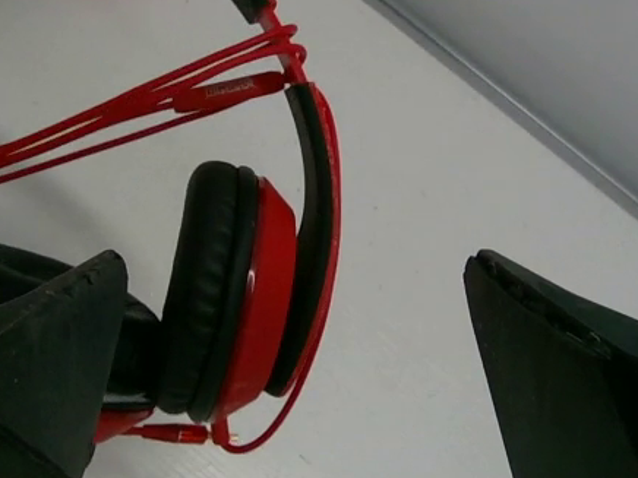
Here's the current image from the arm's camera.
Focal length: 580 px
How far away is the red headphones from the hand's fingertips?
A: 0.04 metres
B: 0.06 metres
A
